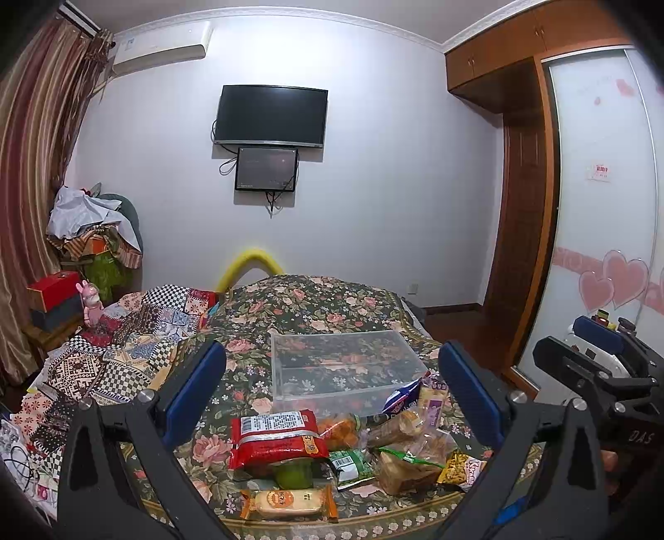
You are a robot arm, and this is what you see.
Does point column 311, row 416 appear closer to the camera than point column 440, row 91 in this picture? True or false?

true

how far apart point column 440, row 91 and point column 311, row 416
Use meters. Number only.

2.374

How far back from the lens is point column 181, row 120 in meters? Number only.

1.319

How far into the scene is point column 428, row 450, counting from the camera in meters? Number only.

0.215

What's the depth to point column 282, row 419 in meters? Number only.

0.291

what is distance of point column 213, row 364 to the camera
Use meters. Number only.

0.096

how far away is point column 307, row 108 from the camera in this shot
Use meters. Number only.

1.451

